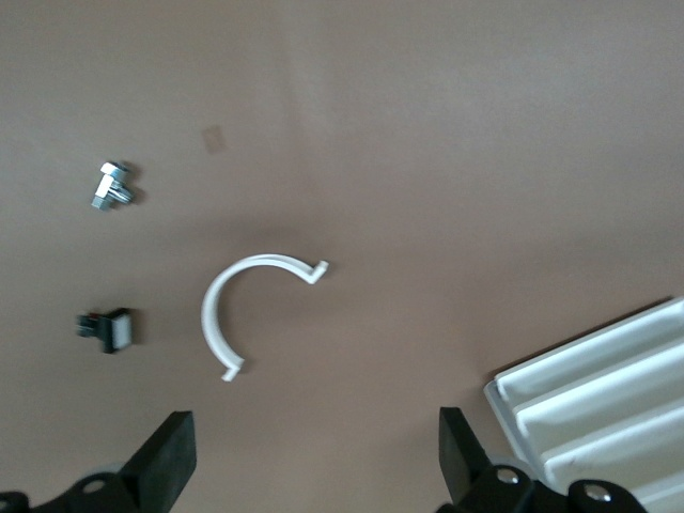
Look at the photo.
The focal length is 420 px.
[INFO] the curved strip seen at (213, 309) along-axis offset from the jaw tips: 14 in.
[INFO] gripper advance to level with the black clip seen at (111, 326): 13 in.
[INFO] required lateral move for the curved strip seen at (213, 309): Left.
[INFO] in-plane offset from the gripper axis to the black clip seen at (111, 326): 11 in left and 2 in down.
